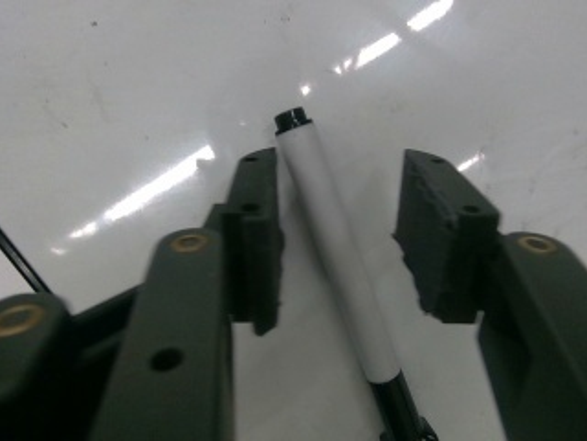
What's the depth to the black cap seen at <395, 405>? It's roughly 4.3 inches from the lens.
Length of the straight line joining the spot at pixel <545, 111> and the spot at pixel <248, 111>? Around 3.4 inches.
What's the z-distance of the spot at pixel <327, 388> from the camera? 4.5 inches, roughly.
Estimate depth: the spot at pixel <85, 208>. It's about 4.1 inches away.
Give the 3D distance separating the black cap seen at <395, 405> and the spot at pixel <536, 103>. That's roughly 3.8 inches.
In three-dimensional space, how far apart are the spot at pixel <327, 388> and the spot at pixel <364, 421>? Just about 0.6 inches.
